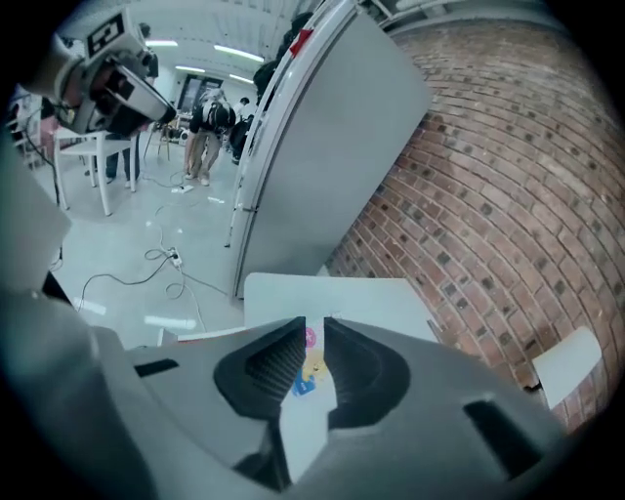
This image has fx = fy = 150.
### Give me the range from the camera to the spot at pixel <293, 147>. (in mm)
Roughly 428mm.

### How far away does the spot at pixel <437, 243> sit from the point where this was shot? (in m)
0.464m from the camera.

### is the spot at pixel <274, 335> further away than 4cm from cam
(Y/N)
Y

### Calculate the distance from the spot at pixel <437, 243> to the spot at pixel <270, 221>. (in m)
Somewhere around 0.668m.

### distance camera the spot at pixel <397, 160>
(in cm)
About 63.3cm.

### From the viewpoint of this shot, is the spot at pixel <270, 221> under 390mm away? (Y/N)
N

